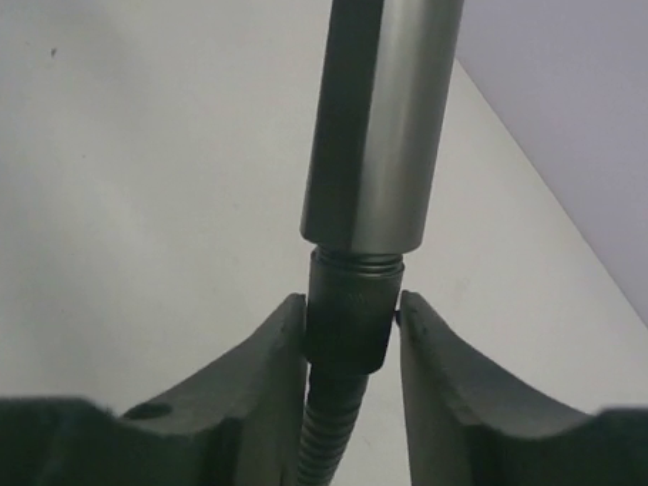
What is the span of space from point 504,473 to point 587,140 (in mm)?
674

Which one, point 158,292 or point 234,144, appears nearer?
point 158,292

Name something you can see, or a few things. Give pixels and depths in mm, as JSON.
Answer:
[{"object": "tapered handle", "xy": [393, 60], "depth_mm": 117}, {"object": "knurled fitting", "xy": [353, 308], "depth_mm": 129}]

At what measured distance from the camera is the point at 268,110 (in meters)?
0.415

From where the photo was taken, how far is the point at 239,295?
0.336 m

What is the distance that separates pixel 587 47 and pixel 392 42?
0.576 meters

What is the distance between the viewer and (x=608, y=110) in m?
0.608

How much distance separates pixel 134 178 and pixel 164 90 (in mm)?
73

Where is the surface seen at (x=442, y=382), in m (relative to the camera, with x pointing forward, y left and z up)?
(0.086, -0.018, -0.022)

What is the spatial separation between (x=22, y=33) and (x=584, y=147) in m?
0.579

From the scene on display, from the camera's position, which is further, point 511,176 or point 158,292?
point 511,176

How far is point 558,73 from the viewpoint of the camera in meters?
0.621

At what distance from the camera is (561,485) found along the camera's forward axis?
36mm

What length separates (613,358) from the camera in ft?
1.953

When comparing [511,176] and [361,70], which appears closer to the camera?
[361,70]

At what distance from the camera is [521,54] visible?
635 mm

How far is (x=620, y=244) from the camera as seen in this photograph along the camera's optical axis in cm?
67.1

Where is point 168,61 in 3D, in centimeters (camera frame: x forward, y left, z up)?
(37.5, 10.3, 12.1)
